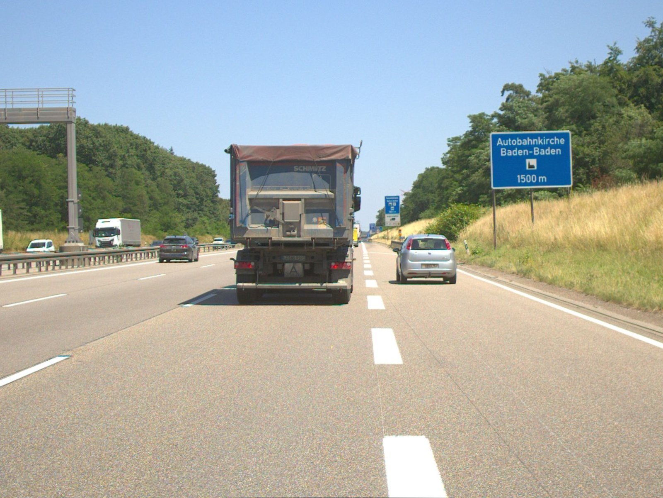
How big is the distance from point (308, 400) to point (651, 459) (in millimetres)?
4183

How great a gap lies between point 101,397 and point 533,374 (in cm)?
495

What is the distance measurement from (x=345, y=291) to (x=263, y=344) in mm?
8884

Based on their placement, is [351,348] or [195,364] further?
[351,348]

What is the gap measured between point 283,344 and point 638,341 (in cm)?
506

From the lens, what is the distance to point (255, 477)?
29.1ft

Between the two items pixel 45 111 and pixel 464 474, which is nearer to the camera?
pixel 464 474

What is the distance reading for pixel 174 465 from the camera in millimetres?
9336

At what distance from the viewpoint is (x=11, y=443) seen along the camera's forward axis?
1043 centimetres

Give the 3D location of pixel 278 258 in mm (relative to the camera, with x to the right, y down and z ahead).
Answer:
(-1077, 192, 28858)

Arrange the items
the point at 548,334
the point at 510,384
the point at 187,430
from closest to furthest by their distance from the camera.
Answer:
the point at 187,430, the point at 510,384, the point at 548,334

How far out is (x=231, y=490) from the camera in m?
8.51

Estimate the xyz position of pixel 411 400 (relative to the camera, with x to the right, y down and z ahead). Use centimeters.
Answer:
(73, 138, 1308)

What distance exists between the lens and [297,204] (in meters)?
28.1

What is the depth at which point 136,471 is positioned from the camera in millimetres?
9135

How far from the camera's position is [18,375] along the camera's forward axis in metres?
15.1

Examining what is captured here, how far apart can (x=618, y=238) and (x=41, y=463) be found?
36.7 metres

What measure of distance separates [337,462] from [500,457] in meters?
1.17

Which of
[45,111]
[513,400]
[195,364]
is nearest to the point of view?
[513,400]

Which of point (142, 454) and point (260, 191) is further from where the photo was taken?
point (260, 191)

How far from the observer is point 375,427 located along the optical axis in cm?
1116

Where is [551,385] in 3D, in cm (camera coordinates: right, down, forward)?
(223, 137, 1437)

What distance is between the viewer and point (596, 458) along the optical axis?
9.67m
